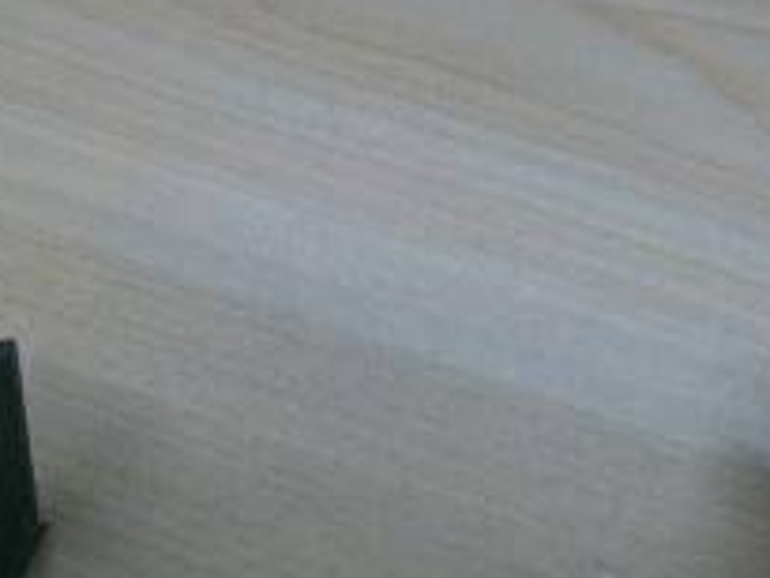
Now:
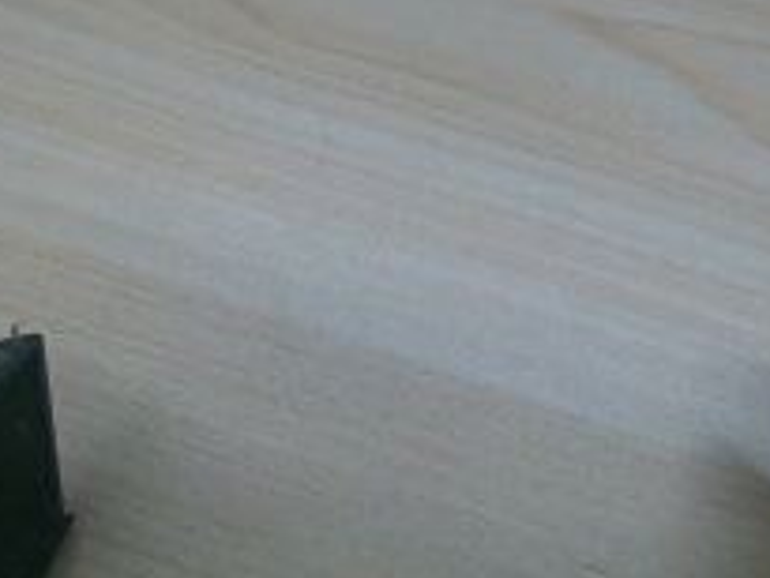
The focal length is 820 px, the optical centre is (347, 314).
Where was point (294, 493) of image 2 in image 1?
[301, 488]
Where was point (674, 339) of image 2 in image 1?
[687, 335]
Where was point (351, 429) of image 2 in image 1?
[358, 424]
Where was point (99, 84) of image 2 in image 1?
[104, 71]
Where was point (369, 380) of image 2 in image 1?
[377, 374]
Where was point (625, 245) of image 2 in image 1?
[638, 239]
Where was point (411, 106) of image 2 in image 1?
[420, 96]
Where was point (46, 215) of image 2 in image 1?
[50, 204]
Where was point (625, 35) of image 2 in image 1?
[638, 25]
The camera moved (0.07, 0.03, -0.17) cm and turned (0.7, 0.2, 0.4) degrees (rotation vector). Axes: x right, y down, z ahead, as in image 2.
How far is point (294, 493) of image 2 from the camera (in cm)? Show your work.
Same point in image 1: (301, 488)
Lens distortion: small
Without the rotation = (301, 488) rotated by (-0.7, -0.2, -0.4) degrees = (299, 499)
Disparity in y = 499 - 493 = 6 px, too small to triangulate
Depth by eye ~ 10.0 cm
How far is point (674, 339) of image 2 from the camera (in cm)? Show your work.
Same point in image 1: (687, 335)
Lens distortion: small
Without the rotation = (687, 335) rotated by (-0.7, -0.2, -0.4) degrees = (684, 343)
Disparity in x = 684 - 674 = 10 px
Pixels from centre = 684 - 347 = 337 px
Depth = (focal length * move right - pixels from centre * move ahead) / disparity = (820 * 0.07 - 337 * (-0.17)) / 10 = (57.4 - (-57.29)) / 10 = 114.69 / 10 = 11.5 cm
